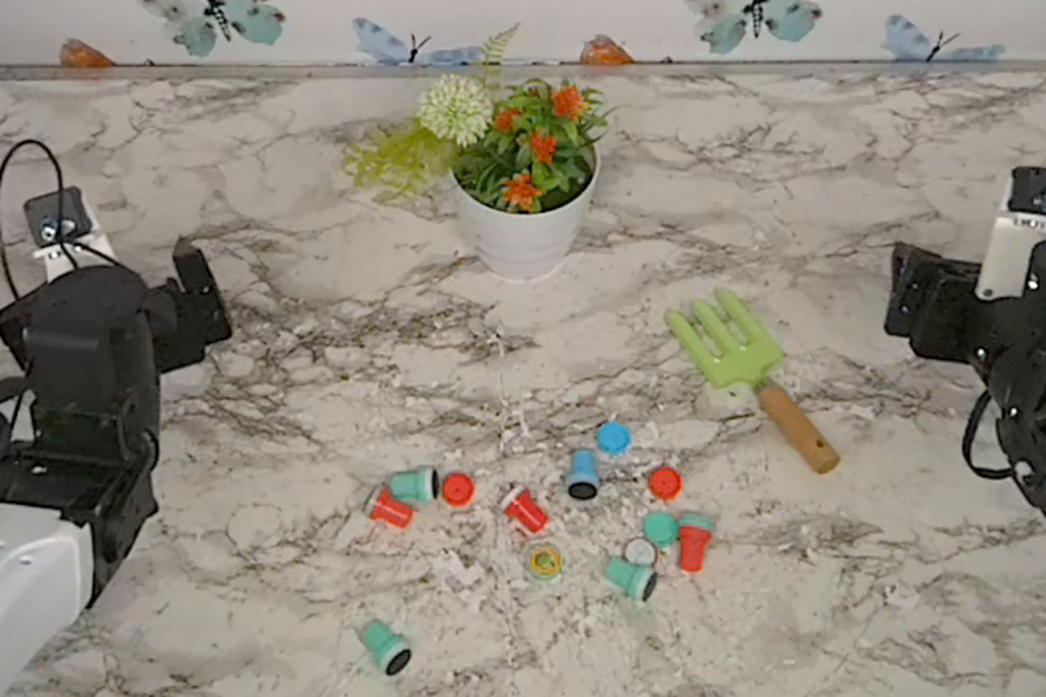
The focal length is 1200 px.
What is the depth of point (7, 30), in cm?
124.2
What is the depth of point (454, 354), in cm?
102.1
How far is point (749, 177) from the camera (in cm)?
114.7
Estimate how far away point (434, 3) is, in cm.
121.3
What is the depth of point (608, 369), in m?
1.019
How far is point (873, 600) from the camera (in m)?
0.890
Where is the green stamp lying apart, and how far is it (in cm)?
(386, 650), 84.8 cm
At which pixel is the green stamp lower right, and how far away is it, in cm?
(637, 583), 87.6 cm
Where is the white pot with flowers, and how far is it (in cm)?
(518, 157), 97.2 cm
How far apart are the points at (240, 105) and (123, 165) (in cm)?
13.1
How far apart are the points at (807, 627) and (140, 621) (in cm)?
48.8
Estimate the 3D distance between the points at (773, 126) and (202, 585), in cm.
68.5
